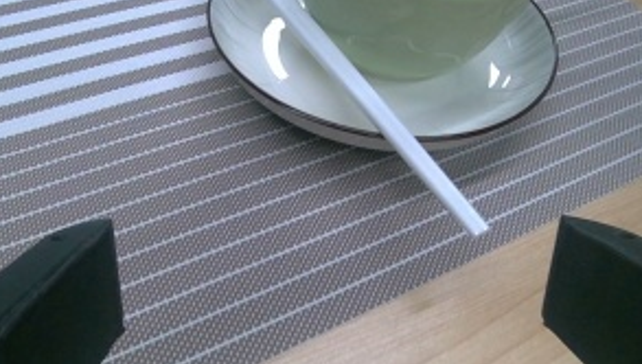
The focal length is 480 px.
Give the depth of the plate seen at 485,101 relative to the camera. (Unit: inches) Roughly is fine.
Roughly 10 inches from the viewpoint.
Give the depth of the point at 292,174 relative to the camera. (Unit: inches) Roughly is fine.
Roughly 9 inches from the viewpoint.
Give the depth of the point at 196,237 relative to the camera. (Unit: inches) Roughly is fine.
Roughly 8 inches from the viewpoint.
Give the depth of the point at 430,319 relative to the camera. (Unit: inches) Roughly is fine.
Roughly 7 inches from the viewpoint.
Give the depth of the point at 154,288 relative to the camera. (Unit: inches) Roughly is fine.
Roughly 7 inches from the viewpoint.
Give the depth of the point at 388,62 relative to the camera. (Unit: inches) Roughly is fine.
Roughly 9 inches from the viewpoint.
